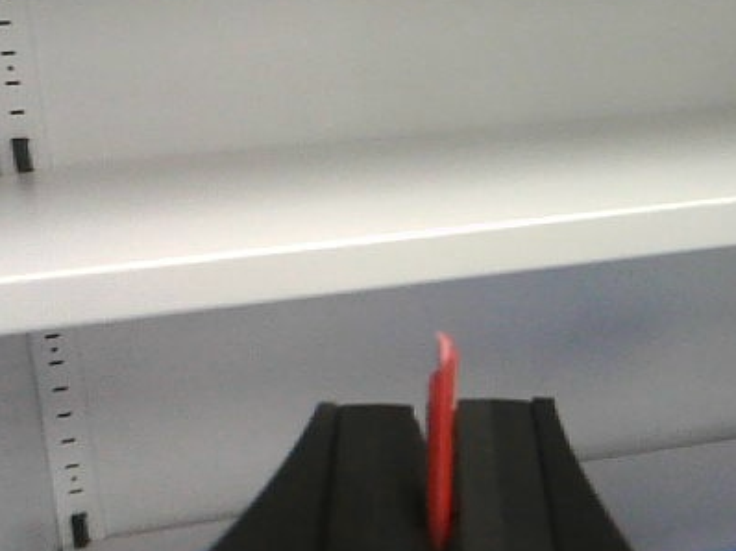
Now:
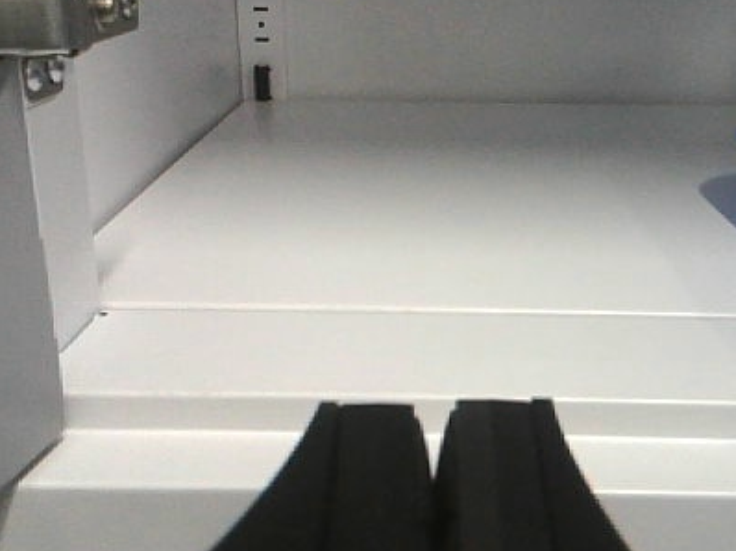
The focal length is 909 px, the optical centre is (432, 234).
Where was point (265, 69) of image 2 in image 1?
[82, 516]
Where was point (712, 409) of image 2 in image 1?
out of view
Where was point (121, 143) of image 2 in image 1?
out of view
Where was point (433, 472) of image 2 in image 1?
on the gripper
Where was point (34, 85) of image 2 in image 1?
out of view
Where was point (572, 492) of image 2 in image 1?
on the gripper
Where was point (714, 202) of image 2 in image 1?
out of view
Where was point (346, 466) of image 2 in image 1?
on the gripper
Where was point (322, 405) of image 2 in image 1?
on the gripper
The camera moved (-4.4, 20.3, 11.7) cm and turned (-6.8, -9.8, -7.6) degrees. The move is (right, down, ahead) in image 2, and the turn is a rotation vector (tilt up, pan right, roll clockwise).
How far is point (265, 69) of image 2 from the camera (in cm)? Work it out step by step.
In image 1: (82, 516)
Lens distortion: small
Without the rotation = (82, 516) rotated by (6.8, 9.8, 7.6) degrees = (233, 356)
Shift in y = 356 - 69 = 287 px
Pixels from centre = 356 - 234 = 122 px
Depth = (focal length * move down - pixels from centre * move ahead) / shift = (909 * 20.3 - 122 * 11.7) / 287 = (18452.7 - 1427.4) / 287 = 17025.3 / 287 = 59.3 cm
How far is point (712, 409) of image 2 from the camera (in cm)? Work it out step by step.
In image 1: out of view, so can't triangulate
Estimated depth ≈ 22.7 cm
